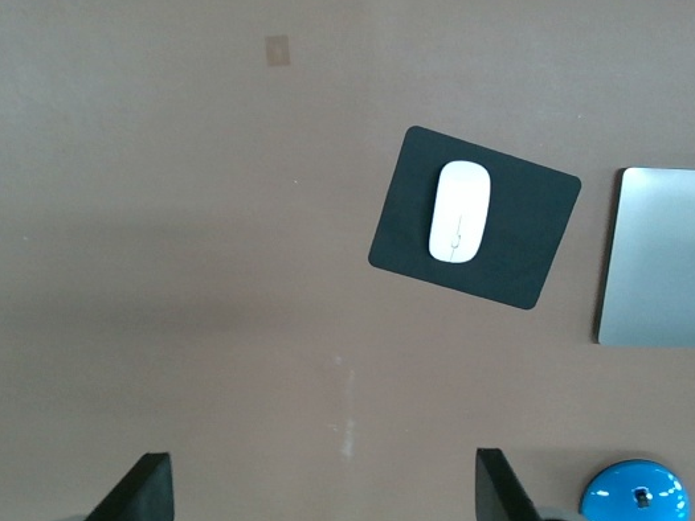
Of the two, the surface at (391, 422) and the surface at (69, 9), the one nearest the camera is the surface at (69, 9).
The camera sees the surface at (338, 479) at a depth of 65.1 cm.
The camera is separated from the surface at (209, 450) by 64.0 cm.
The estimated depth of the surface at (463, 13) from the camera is 53.1 cm.
